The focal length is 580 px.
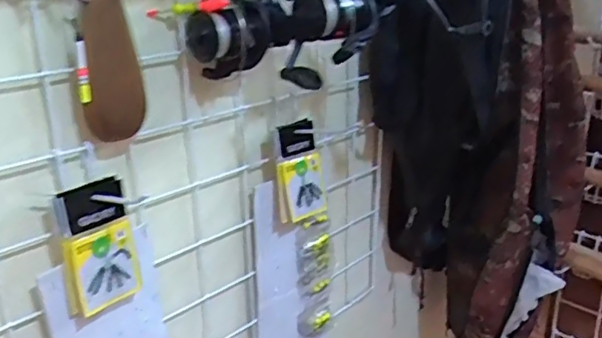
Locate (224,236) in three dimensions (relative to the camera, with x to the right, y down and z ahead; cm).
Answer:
(-7.5, 6.6, 57.5)

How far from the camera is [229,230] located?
0.577 meters

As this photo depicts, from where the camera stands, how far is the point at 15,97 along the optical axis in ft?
1.330

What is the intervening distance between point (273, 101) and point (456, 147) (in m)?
0.201

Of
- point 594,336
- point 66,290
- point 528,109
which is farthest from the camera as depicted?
point 594,336

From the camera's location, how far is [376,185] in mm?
740

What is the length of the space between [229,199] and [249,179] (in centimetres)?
2.8

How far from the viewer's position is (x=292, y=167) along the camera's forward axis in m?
0.580

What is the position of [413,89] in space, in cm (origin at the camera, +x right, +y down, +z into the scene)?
(12.0, -8.5, 62.6)

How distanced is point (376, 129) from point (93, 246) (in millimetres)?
369

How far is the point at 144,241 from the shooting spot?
497mm

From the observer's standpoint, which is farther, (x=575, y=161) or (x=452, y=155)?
(x=575, y=161)

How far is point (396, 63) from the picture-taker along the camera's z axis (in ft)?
2.061

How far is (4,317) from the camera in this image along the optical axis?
1.433 feet

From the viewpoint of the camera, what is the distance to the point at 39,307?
0.446 meters

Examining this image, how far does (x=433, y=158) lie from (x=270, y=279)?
0.747ft

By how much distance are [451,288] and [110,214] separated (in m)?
0.562

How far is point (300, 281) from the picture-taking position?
2.100ft

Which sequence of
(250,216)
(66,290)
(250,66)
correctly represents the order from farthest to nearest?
(250,216) > (250,66) > (66,290)

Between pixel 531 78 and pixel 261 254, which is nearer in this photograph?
pixel 261 254

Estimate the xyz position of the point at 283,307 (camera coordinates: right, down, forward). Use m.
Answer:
(-0.019, 0.152, 0.639)

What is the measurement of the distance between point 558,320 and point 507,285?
0.689 feet

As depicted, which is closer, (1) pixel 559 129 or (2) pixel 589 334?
(1) pixel 559 129
